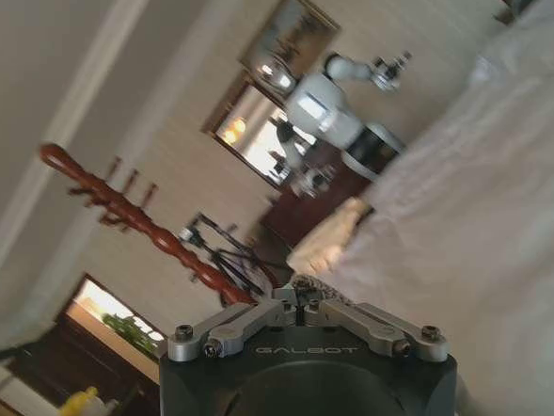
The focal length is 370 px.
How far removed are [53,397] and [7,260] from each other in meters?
1.742

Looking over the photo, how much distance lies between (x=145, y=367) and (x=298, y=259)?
14.161 ft

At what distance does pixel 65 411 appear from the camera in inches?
119.86

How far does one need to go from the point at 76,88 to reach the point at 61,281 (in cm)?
282.4

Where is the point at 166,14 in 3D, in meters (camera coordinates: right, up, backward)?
(-0.879, 1.534, -2.907)

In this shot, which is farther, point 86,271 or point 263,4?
point 86,271

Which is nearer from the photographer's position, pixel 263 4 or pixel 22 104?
pixel 22 104

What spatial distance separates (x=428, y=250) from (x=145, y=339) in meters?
4.738

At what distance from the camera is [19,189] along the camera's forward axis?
307.4 centimetres

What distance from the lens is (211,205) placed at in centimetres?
396.5

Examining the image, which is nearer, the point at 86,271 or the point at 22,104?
the point at 22,104

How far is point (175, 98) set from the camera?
3721 mm

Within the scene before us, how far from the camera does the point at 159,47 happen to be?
10.393 ft

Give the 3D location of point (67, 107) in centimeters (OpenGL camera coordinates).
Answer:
(-162.7, 77.8, -284.0)

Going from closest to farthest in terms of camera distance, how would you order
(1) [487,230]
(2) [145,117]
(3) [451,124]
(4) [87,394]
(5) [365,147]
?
(1) [487,230], (3) [451,124], (5) [365,147], (4) [87,394], (2) [145,117]

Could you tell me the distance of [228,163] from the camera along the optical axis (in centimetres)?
381.2

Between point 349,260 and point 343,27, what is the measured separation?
2757mm

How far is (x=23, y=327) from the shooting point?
180.27 inches

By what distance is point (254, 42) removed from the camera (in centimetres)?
345.1

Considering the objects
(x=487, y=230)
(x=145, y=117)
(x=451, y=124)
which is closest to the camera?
(x=487, y=230)

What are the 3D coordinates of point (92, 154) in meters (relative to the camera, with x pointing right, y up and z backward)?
(-1.748, 0.505, -3.479)

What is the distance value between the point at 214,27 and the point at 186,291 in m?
2.845

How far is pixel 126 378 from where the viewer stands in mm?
4683
